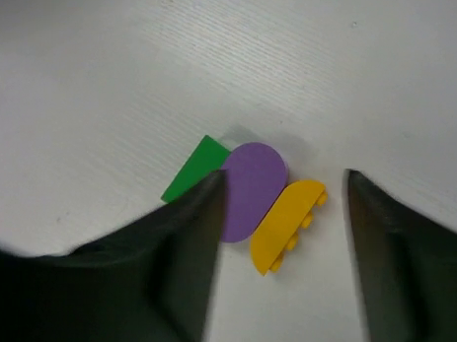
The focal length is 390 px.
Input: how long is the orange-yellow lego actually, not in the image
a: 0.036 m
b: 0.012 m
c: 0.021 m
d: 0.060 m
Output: d
